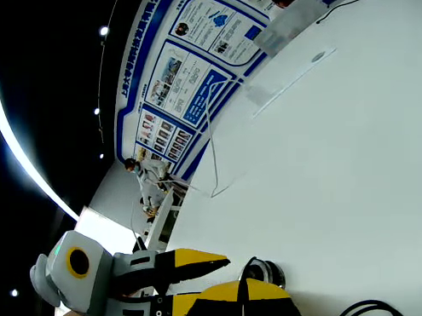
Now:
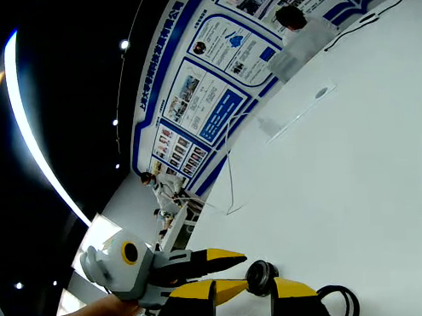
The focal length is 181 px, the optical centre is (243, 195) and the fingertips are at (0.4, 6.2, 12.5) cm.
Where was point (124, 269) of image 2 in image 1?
[75, 284]
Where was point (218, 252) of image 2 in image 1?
[190, 254]
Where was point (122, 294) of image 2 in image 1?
[80, 313]
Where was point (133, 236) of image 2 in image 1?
[84, 239]
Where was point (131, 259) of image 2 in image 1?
[80, 271]
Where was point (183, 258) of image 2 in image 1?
[146, 263]
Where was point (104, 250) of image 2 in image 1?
[52, 262]
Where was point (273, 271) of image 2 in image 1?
[276, 271]
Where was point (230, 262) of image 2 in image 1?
[208, 268]
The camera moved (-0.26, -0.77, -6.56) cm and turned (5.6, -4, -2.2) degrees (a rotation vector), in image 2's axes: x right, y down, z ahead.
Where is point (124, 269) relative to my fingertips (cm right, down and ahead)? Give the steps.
Match in image 1: (75, 284)
Lens distortion: too large to triangulate
Estimated depth ≈ 15.5 cm
Right of the camera ≈ -13.1 cm
Down from the camera ≈ 8.1 cm
From the fingertips = (right, down, depth) − fingertips = (-13.1, 8.1, 15.5) − (0.4, 6.2, 12.5) = (-13.5, 1.9, 3.0) cm
Is that point where the fingertips would close? no
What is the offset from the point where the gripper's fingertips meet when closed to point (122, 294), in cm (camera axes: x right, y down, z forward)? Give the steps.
Match in image 1: (80, 313)
Lens distortion: too large to triangulate
Estimated depth ≈ 15.2 cm
Right of the camera ≈ -14.2 cm
Down from the camera ≈ 11.5 cm
From the fingertips = (right, down, depth) − fingertips = (-14.2, 11.5, 15.2) − (0.4, 6.2, 12.5) = (-14.6, 5.3, 2.7) cm
Is that point where the fingertips would close? no
